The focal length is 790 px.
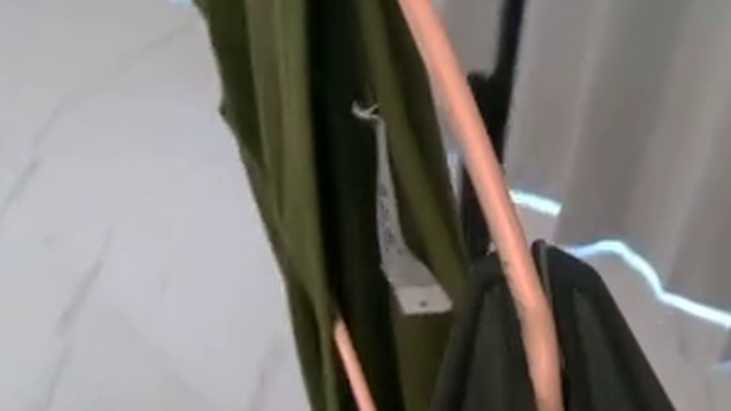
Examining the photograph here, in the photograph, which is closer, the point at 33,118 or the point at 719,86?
the point at 719,86

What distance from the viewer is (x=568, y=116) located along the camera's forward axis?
61.08 inches

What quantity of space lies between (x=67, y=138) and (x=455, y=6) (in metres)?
0.946

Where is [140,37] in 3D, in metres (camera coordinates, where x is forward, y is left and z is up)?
(2.238, 0.586, 0.436)

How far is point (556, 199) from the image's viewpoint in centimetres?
167.9

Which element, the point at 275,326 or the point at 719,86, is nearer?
the point at 719,86

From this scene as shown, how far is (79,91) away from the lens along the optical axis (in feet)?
6.761

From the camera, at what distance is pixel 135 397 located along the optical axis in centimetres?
136.6

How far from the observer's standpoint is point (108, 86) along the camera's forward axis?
2.078 m

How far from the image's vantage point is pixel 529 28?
4.975 feet

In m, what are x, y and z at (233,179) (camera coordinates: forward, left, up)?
(1.808, 0.285, 0.051)

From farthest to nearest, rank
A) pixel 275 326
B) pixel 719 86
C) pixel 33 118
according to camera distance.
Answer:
pixel 33 118 > pixel 275 326 > pixel 719 86

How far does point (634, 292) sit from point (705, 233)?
206 mm

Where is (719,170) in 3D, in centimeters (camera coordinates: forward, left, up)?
(130.2, -60.7, 6.2)

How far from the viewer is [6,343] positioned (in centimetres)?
145.7

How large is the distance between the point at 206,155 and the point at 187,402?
68.1cm

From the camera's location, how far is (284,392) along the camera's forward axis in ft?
4.511

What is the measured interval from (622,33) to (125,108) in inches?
47.58

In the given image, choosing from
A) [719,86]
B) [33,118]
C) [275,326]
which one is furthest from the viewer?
[33,118]

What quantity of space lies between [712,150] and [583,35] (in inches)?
12.52

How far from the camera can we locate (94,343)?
1456mm

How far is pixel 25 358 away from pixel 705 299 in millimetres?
1248
